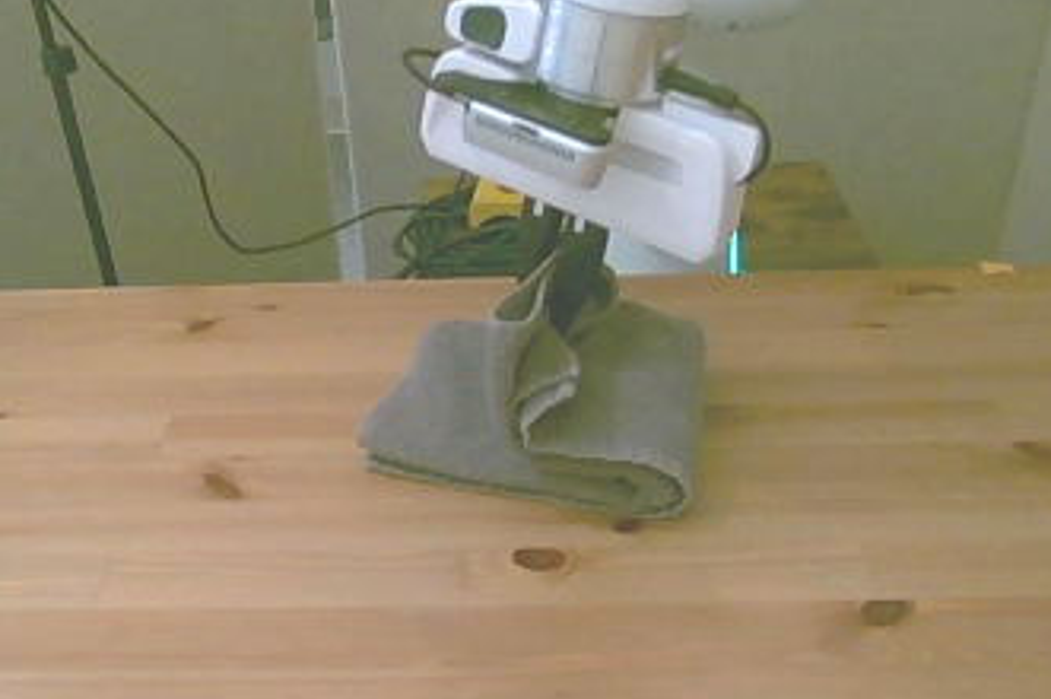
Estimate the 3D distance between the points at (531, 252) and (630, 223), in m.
0.08
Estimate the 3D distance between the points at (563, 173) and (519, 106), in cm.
4.7
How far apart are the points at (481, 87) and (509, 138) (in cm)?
3.4
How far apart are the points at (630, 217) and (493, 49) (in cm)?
12.1
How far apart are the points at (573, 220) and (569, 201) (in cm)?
1.5
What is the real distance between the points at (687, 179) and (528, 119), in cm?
10.4
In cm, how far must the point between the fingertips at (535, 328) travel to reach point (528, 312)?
1.9
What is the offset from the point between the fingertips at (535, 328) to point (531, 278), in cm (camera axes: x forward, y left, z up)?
-2.7, 0.3, 3.0
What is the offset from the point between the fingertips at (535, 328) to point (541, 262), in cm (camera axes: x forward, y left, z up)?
-3.5, -0.2, 3.9
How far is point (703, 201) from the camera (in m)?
0.67
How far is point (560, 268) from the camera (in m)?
0.75
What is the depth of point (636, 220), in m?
0.70
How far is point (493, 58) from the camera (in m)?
0.70
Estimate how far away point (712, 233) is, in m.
0.68
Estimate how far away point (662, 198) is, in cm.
68.8
